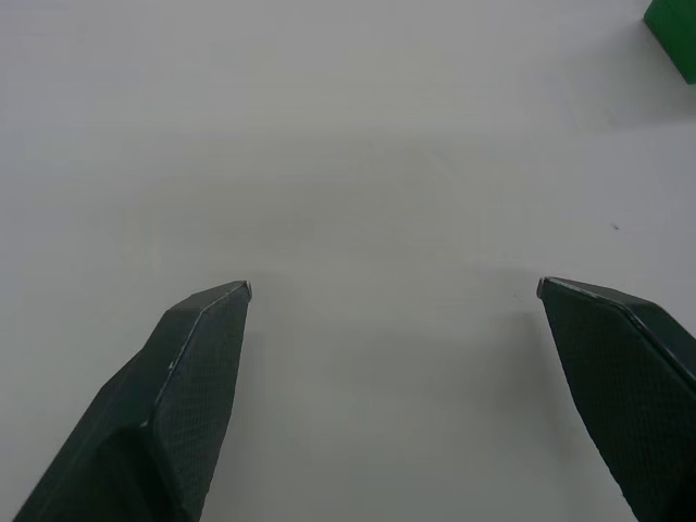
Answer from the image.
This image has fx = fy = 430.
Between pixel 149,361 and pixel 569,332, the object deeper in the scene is pixel 569,332.
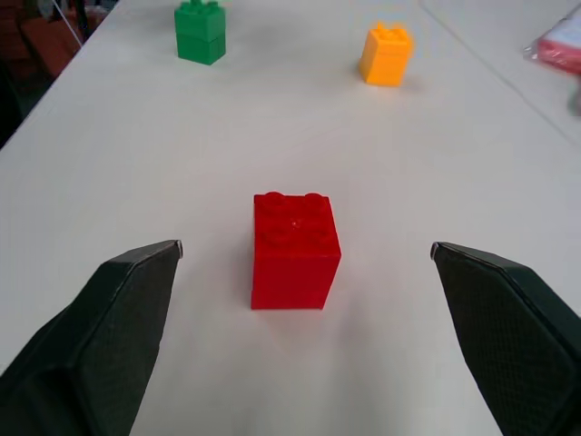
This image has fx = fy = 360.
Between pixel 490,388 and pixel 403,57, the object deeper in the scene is pixel 403,57.
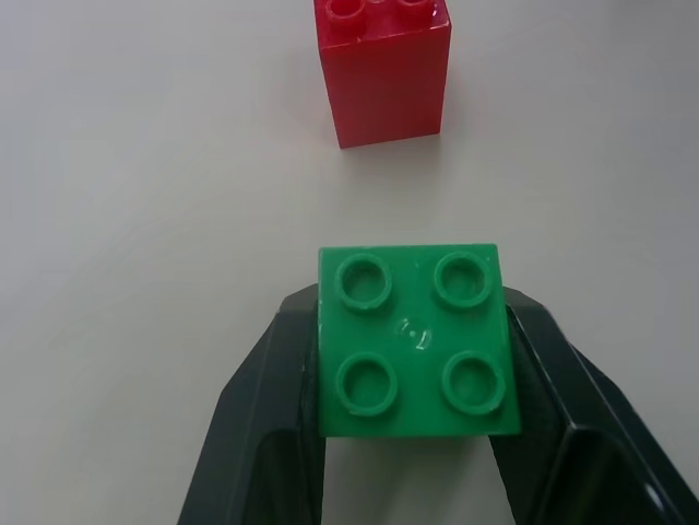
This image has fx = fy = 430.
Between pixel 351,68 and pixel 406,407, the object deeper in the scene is pixel 351,68.
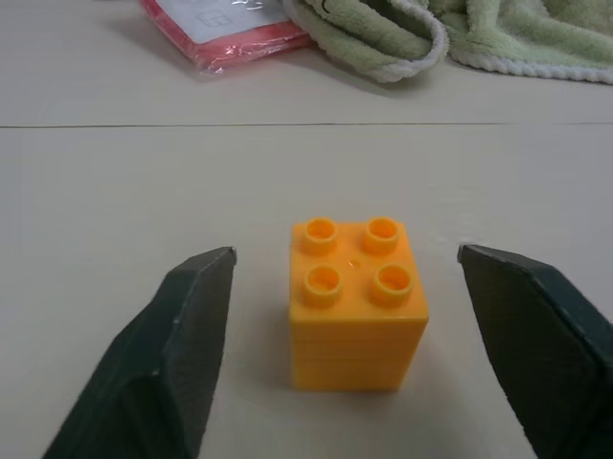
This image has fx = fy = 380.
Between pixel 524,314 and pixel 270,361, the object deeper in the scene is pixel 270,361.
